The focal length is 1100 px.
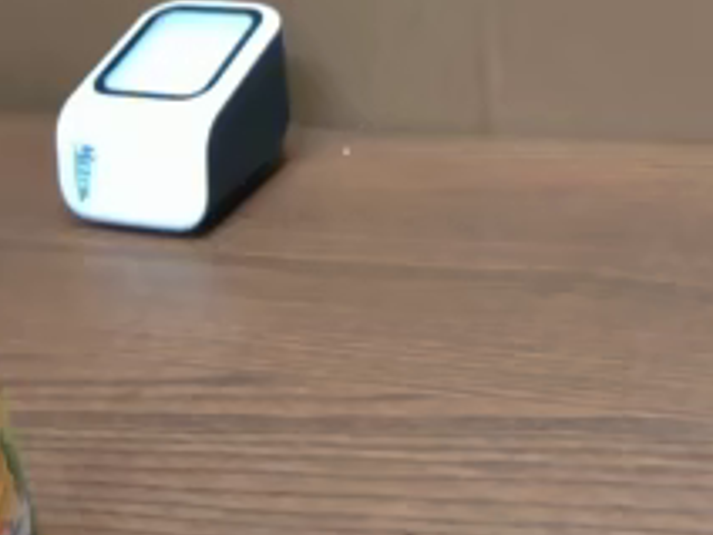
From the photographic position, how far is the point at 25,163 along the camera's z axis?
0.685 metres

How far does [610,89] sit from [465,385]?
0.254 meters

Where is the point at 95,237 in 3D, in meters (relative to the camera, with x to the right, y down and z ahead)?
(-0.132, -0.017, 0.591)

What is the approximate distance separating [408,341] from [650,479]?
0.130 m

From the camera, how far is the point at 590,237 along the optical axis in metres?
0.529

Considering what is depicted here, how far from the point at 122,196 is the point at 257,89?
3.47 inches

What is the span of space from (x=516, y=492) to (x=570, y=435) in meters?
0.036

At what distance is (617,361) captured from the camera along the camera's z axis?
17.22 inches

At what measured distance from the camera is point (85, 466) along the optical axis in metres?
0.425

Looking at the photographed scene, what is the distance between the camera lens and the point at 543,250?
0.521 metres

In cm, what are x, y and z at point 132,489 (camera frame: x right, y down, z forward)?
(-7.7, 7.8, 41.0)

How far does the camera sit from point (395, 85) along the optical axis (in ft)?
2.178

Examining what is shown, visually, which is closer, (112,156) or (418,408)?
(418,408)

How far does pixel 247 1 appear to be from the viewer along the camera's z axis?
0.672m

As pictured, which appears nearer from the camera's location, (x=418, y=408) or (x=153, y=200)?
(x=418, y=408)

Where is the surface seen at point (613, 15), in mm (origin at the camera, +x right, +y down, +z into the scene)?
(145, -142, 593)

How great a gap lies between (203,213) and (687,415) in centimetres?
26.7

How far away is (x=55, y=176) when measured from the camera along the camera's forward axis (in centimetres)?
66.5

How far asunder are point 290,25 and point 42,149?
17.4cm

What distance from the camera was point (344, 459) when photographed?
0.408m
